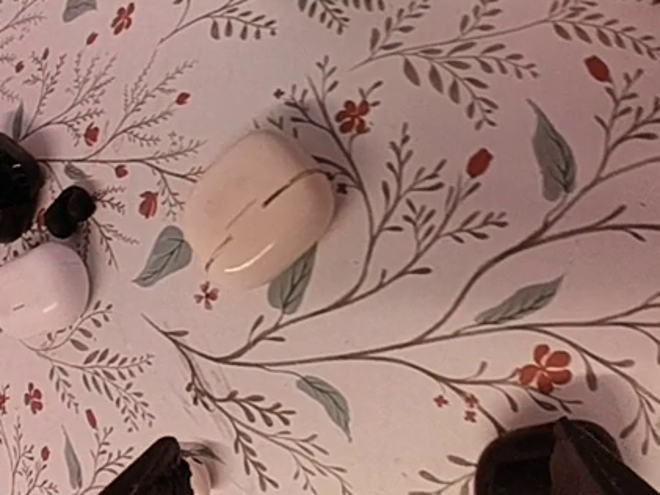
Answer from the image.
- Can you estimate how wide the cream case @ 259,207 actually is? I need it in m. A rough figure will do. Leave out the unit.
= 0.05
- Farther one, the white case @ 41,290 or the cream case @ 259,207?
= white case
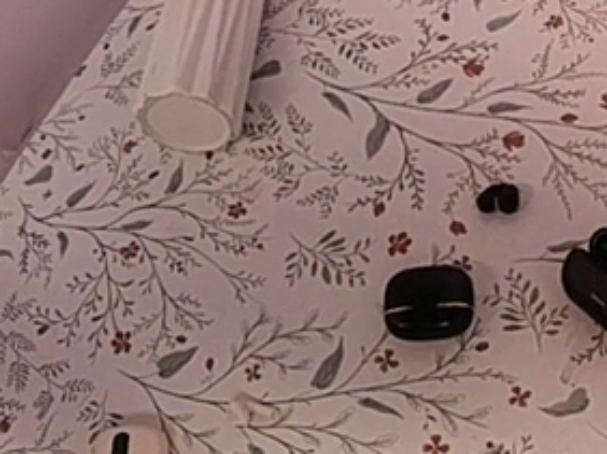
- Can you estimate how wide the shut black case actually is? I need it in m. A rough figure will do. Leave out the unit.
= 0.05
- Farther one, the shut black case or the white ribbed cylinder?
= white ribbed cylinder
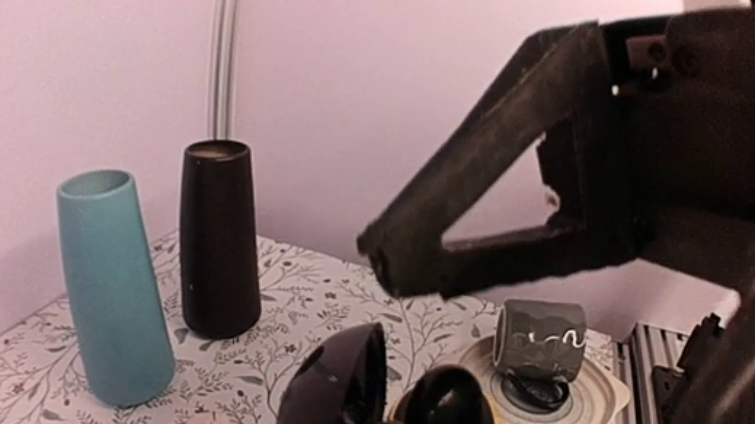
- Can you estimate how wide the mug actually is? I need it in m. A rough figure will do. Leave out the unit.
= 0.09
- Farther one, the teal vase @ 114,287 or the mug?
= mug
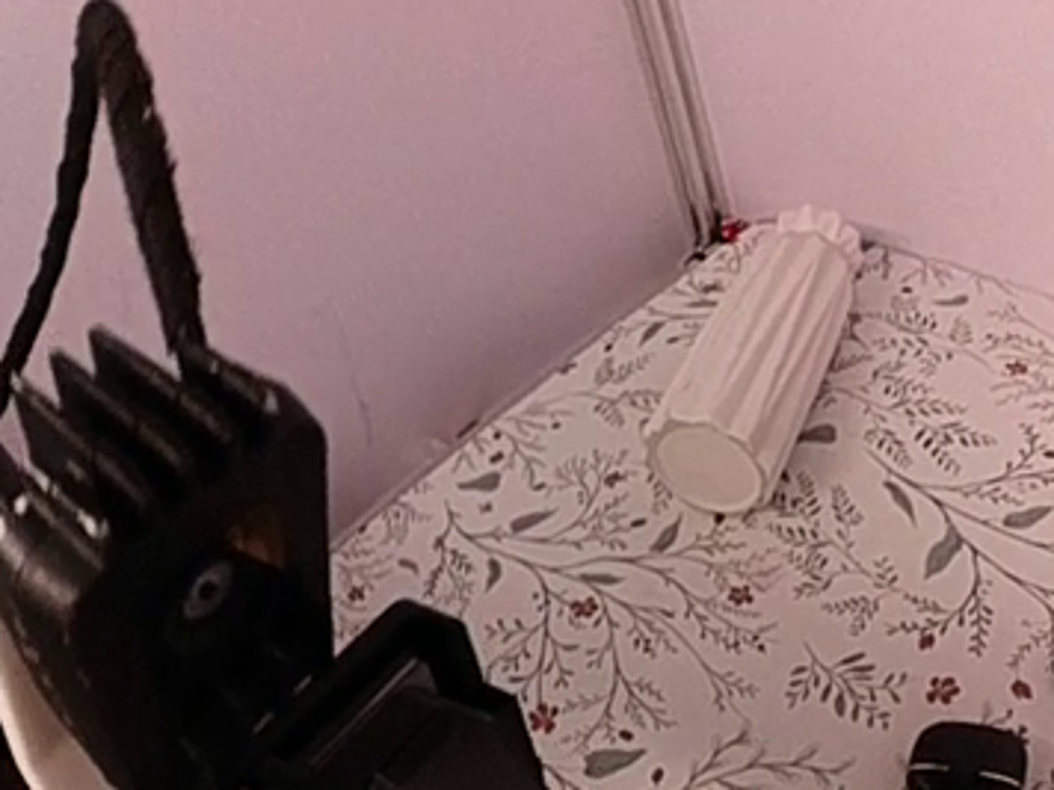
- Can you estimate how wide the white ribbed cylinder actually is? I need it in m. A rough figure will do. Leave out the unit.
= 0.08
